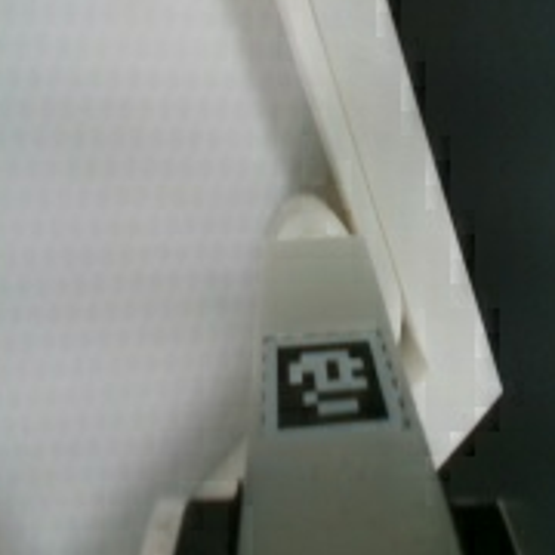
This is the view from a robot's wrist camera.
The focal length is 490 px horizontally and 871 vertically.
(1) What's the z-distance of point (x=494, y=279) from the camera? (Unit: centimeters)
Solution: 19.0 cm.
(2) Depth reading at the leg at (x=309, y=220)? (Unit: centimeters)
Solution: About 16.7 cm.
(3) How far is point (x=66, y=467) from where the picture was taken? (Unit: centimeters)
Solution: Looks like 18.8 cm.
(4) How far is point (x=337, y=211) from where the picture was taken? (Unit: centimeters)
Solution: I'd say 17.6 cm.
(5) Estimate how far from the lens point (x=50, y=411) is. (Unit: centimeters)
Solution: It's 18.5 cm away.
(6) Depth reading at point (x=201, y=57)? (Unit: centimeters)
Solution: 17.2 cm from the camera.
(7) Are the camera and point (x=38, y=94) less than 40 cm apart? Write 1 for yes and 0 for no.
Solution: 1
